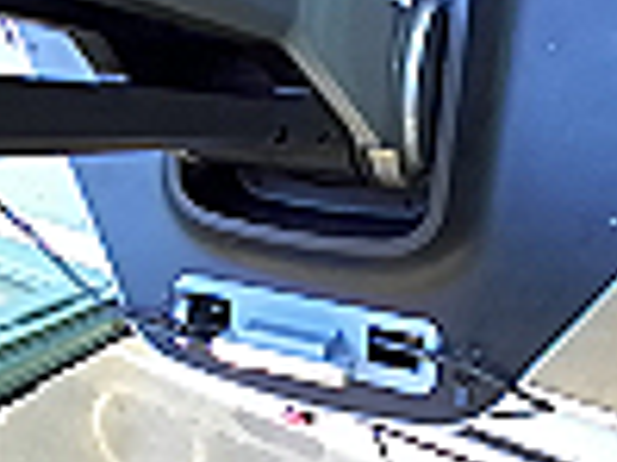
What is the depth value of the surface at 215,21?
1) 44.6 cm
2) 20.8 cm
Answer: 2) 20.8 cm
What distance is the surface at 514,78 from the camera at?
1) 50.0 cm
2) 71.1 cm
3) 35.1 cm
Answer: 3) 35.1 cm
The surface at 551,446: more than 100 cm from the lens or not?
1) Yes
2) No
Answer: 2) No
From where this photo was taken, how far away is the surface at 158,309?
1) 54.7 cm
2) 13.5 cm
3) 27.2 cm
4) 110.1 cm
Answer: 1) 54.7 cm
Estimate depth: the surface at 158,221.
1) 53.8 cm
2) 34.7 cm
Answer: 1) 53.8 cm
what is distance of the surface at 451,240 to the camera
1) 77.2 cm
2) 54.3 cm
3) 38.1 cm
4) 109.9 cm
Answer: 3) 38.1 cm
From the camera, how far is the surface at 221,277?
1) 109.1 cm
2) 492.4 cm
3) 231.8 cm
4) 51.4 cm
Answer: 4) 51.4 cm
